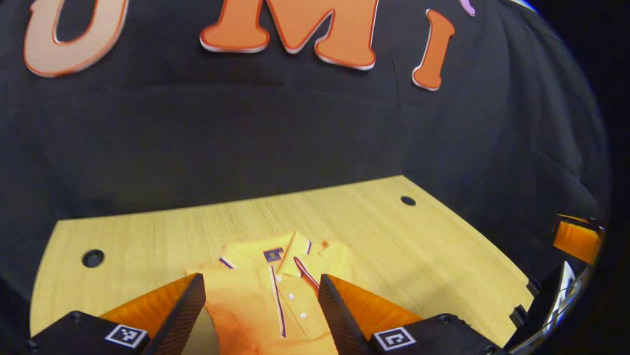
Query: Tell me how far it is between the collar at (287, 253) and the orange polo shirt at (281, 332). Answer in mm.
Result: ~178 millimetres.
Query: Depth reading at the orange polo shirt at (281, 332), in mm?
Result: ~269 millimetres.
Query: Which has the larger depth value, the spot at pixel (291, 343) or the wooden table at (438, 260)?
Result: The wooden table at (438, 260).
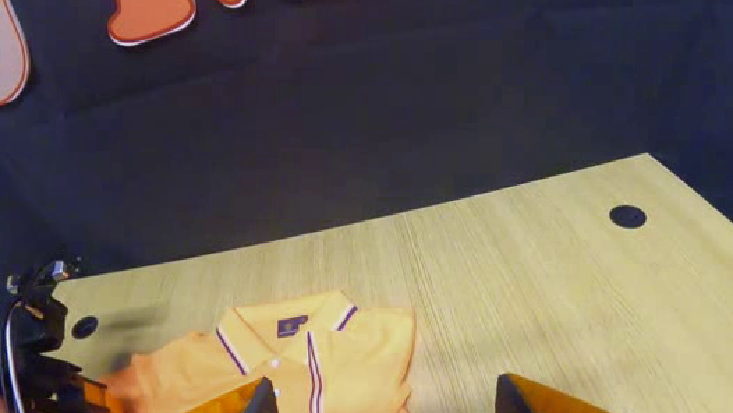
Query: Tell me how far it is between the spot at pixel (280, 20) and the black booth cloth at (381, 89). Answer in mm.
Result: ~159 millimetres.
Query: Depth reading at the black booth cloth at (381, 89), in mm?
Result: ~539 millimetres.
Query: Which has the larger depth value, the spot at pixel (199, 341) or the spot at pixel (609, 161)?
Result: The spot at pixel (609, 161).
